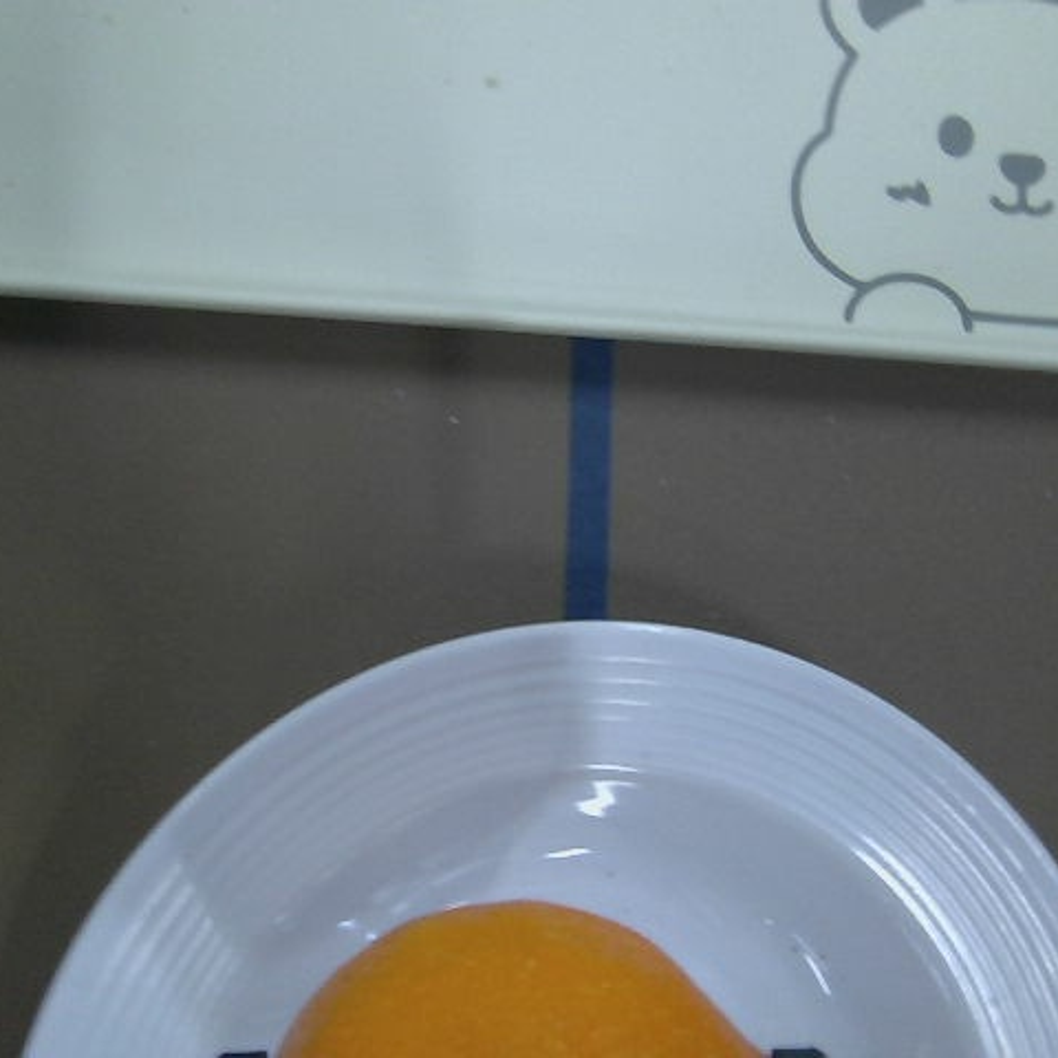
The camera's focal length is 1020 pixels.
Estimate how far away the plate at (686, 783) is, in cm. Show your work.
True size ≈ 17.6 cm
Opposite edges: (146, 839), (1034, 839)
Size in the image = 1034 − 146 = 888 px
Distance from the camera = focal length × true size ÷ size in the image = 1020 × 17.6 ÷ 888 = 20.2 cm
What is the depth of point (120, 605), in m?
0.233
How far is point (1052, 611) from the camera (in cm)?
24.3
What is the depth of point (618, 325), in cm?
23.6
